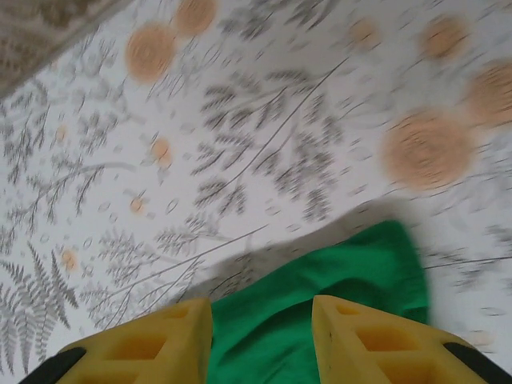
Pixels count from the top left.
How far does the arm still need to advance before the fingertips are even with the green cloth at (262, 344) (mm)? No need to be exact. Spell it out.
Forty-eight millimetres
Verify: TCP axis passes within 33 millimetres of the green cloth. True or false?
False
